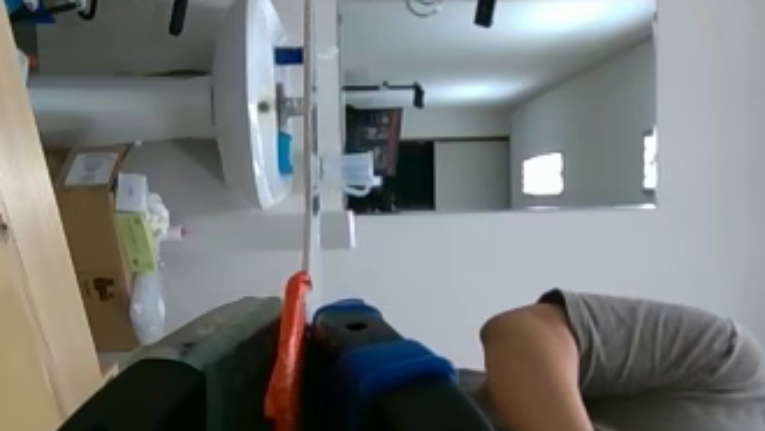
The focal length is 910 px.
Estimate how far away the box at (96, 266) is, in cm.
220.0
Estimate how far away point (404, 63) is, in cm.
256.4
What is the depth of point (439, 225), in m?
2.493
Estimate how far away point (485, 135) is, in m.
2.595
